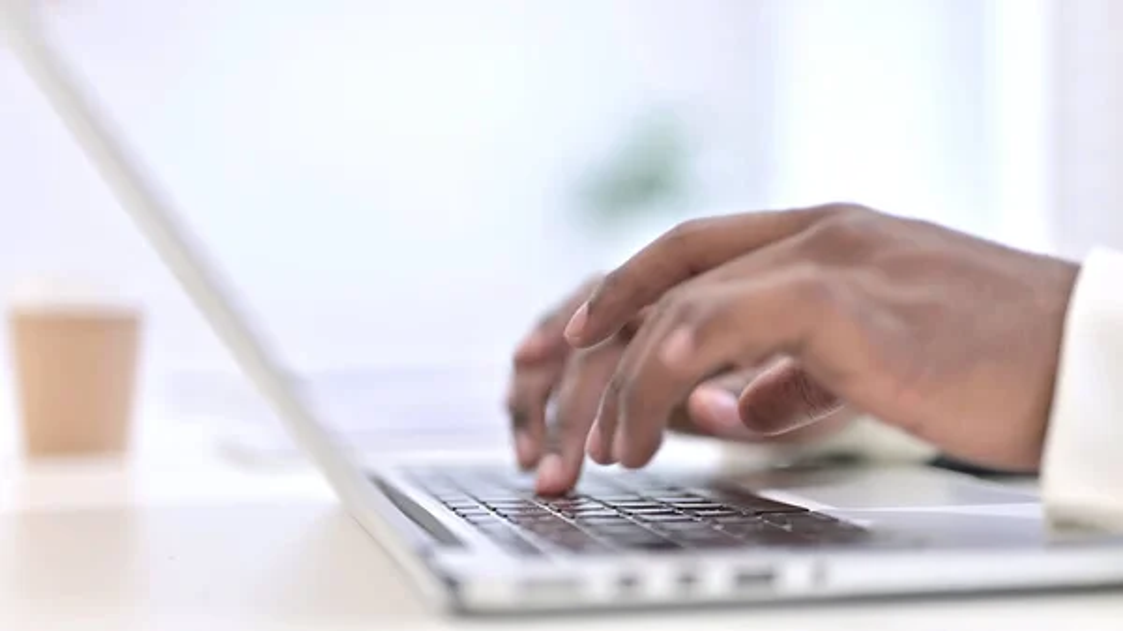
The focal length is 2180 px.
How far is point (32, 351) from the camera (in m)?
1.003
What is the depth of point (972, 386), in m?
0.565
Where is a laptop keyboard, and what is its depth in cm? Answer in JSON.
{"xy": [627, 513], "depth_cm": 62.1}
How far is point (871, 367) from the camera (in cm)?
55.4
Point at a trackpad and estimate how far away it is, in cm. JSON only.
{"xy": [878, 489], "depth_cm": 71.3}
